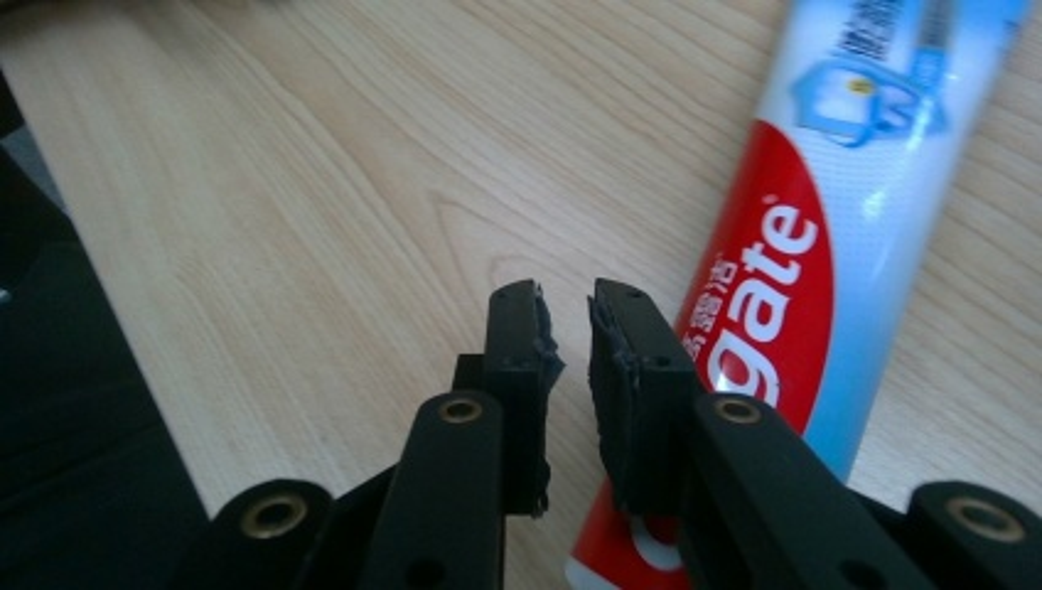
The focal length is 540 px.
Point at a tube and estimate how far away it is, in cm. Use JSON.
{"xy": [888, 65], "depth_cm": 12.4}
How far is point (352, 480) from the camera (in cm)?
13.4
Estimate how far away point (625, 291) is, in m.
0.10
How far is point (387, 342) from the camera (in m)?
0.15
